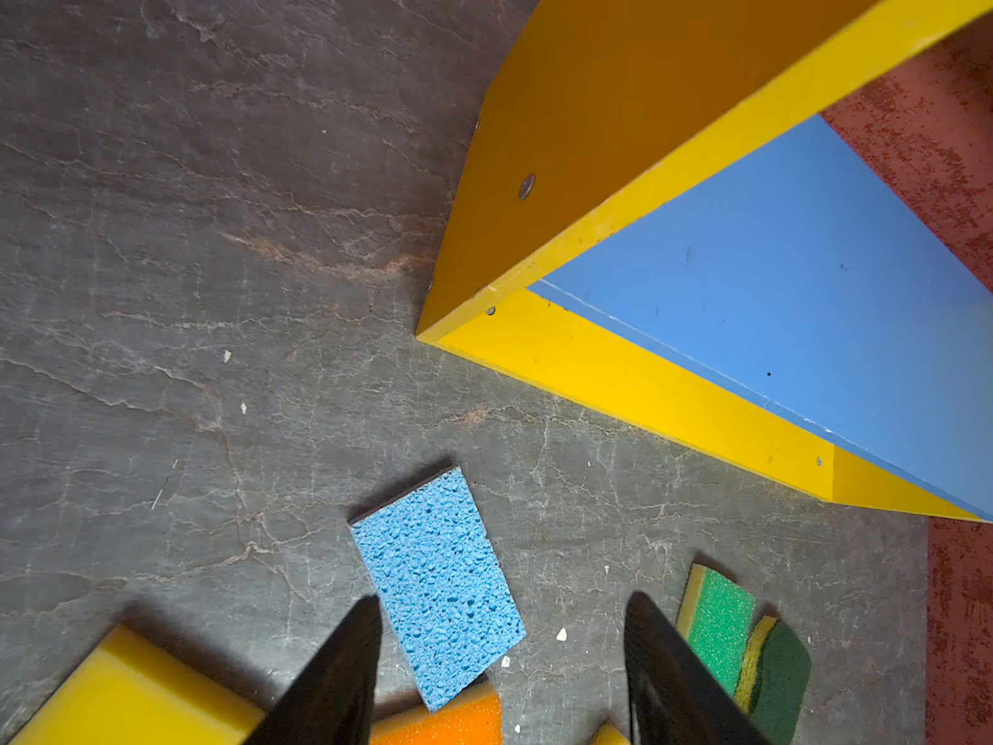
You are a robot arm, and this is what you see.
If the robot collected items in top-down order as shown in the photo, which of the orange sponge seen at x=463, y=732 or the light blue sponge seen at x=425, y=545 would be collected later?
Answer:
the orange sponge
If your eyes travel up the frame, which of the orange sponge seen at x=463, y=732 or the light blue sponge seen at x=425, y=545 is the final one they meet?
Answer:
the light blue sponge
